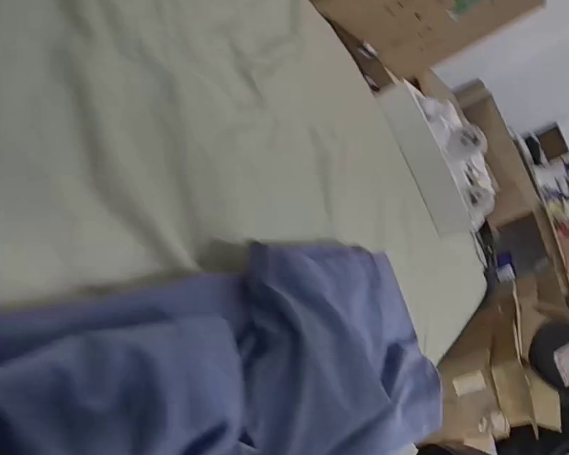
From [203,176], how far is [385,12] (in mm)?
730

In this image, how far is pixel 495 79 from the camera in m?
2.477

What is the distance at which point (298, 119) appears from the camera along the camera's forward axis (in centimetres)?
38.3

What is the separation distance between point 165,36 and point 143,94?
7.5 centimetres

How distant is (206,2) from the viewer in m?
0.348

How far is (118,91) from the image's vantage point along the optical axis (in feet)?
0.690

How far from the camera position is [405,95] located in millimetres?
683

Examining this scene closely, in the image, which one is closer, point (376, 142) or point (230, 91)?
point (230, 91)

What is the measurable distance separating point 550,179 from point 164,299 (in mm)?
2990

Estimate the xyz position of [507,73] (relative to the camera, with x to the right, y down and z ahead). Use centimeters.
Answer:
(154.0, -105.6, 243.4)

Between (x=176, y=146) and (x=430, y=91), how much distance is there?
3.588ft

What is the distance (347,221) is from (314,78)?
20.0 cm

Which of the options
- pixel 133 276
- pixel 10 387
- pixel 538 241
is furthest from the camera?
pixel 538 241

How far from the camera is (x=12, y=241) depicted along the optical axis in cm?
13.3

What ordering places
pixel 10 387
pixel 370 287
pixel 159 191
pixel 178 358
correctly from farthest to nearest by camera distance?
1. pixel 370 287
2. pixel 159 191
3. pixel 178 358
4. pixel 10 387

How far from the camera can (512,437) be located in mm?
1168

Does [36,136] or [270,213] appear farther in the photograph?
[270,213]

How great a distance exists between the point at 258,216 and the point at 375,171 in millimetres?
284

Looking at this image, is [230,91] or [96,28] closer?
[96,28]

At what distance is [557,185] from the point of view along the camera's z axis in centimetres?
246.6

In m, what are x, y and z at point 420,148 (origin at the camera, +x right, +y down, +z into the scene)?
(0.236, -0.137, 0.680)

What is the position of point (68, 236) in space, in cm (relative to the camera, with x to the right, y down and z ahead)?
(-9.0, 0.3, 15.3)

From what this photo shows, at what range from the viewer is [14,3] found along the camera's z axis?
0.173 metres
